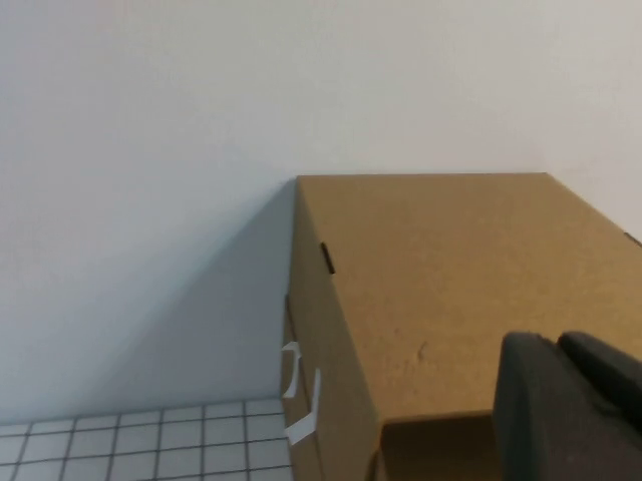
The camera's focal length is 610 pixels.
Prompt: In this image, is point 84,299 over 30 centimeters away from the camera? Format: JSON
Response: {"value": true}

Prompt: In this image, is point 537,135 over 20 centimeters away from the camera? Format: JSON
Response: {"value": true}

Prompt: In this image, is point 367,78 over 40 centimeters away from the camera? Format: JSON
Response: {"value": true}

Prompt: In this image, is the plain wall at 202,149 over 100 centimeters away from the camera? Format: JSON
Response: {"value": false}

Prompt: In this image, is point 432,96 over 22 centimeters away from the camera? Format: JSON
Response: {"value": true}

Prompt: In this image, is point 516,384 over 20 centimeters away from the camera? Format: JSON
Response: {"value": false}

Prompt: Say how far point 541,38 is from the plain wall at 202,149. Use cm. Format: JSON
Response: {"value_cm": 30.9}

